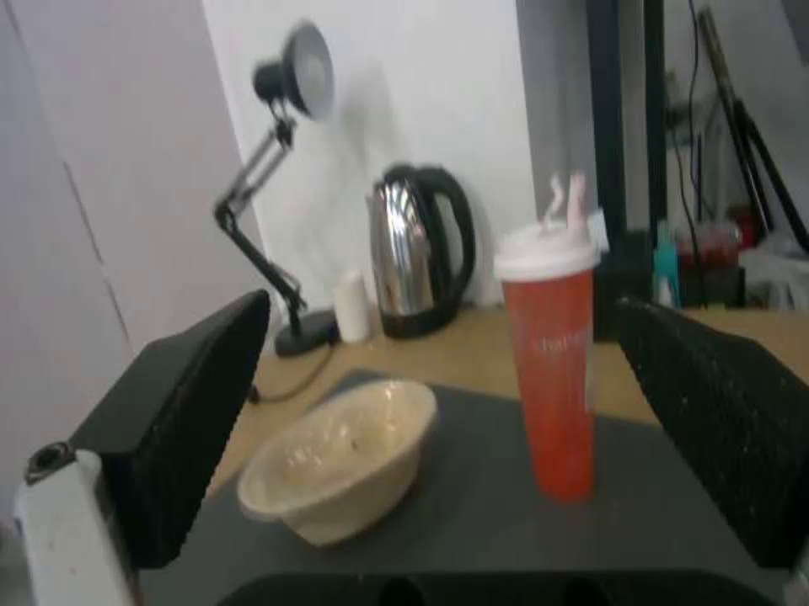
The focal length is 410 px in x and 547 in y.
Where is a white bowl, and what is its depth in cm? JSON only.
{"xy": [346, 434], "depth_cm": 48.7}
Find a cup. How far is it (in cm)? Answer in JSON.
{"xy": [546, 262], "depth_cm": 32.0}
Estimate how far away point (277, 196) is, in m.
1.111
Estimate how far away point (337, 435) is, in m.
0.485
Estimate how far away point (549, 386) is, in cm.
35.2
